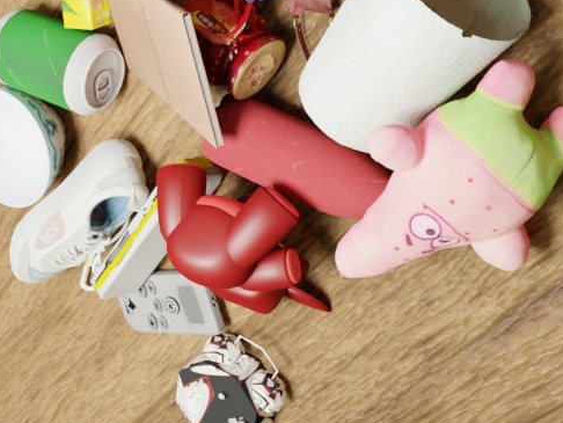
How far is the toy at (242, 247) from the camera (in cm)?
106.7
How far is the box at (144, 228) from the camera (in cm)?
116.3
